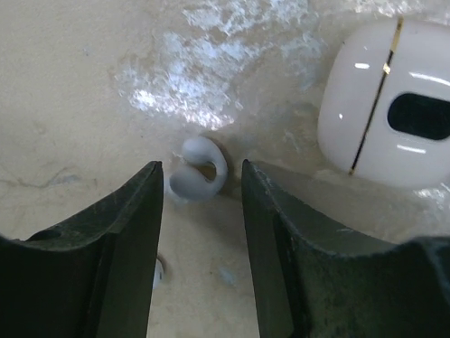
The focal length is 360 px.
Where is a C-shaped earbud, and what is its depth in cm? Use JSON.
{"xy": [189, 183], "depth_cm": 15.6}
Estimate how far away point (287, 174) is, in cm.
14.6
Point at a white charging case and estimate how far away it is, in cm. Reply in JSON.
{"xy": [403, 107], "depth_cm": 10.4}
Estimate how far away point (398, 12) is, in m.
0.120
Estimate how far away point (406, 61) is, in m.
0.102
